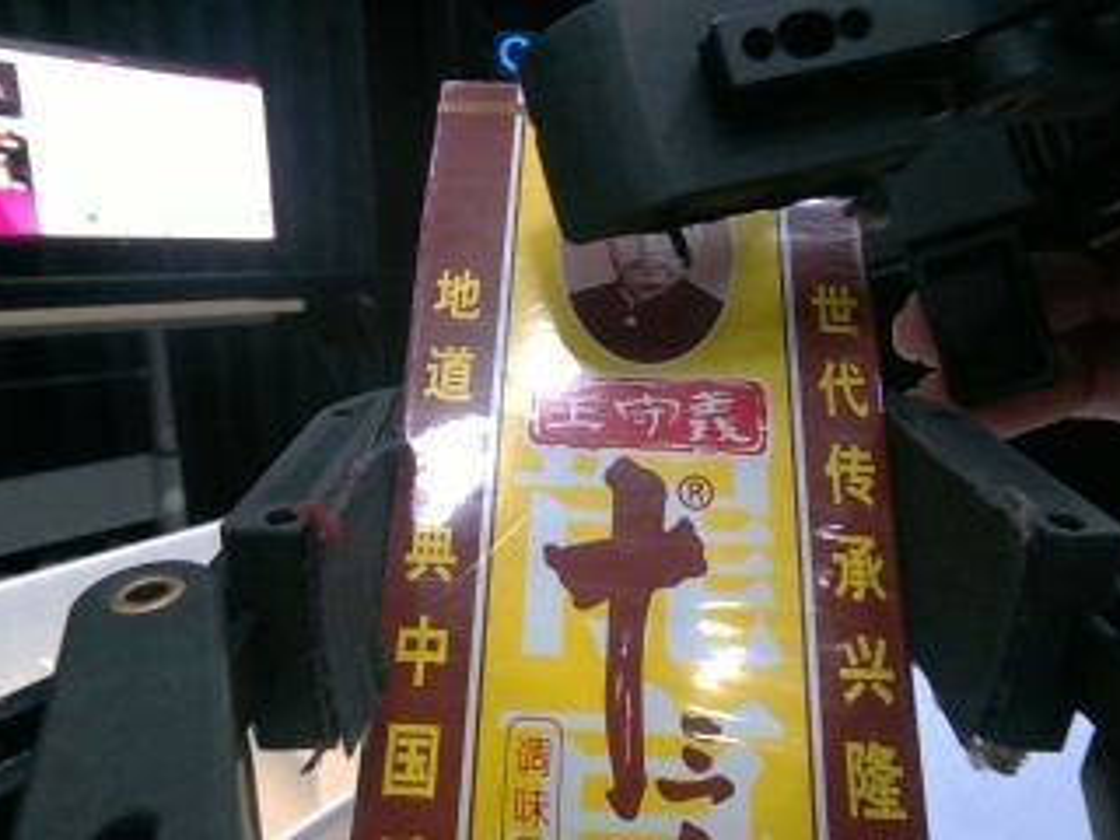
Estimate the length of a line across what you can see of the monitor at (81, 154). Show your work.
Actual size ≈ 35.0 cm
Edges: (80, 234), (83, 49)
Size in the image = sqrt((83 - 80)^2 + (234 - 49)^2) = 185 px
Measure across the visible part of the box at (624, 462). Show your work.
Actual size ≈ 5.2 cm
Edges: (414, 462), (883, 462)
Size in the image = 883 - 414 = 469 px
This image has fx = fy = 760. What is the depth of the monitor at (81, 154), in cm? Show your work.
Distance from the camera = focal length * actual size / size in the image = 760 * 35.0 / 185 = 143.8 cm
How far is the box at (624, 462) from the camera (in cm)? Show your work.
Distance from the camera = focal length * actual size / size in the image = 760 * 5.2 / 469 = 8.4 cm
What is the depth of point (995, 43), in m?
0.07
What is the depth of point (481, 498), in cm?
8.2
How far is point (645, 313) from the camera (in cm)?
9.2
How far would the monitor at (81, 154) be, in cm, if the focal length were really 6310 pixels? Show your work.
Distance from the camera = focal length * actual size / size in the image = 6310 * 35.0 / 185 = 1193.8 cm
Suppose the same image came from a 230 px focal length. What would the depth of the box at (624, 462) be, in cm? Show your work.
Distance from the camera = focal length * actual size / size in the image = 230 * 5.2 / 469 = 2.6 cm
